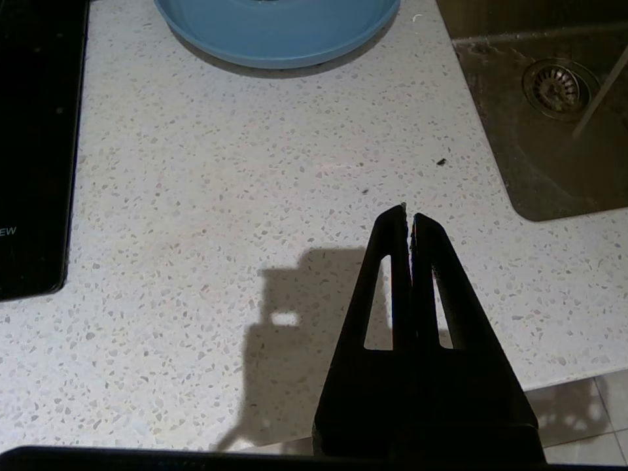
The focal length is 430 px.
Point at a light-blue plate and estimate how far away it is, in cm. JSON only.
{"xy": [278, 33], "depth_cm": 32.6}
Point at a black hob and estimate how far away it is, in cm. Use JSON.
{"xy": [9, 131], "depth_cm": 27.1}
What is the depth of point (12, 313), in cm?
23.1
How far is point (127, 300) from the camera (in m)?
0.237
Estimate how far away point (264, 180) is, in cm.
27.1
